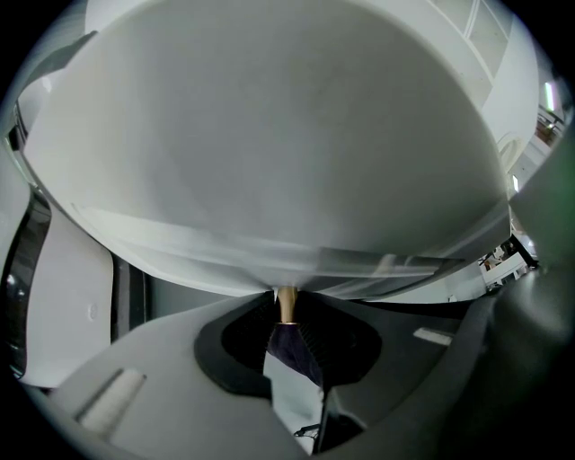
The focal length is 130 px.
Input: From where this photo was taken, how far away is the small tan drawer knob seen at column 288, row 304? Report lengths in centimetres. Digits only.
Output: 9.1
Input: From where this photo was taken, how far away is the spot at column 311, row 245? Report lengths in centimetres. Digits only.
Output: 6.7
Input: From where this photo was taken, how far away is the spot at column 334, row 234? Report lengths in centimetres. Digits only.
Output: 6.3
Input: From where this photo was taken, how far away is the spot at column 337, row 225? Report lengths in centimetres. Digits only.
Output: 6.0
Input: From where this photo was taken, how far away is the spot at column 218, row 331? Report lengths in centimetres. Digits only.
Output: 4.4
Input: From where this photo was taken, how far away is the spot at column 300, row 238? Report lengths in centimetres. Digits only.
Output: 6.4
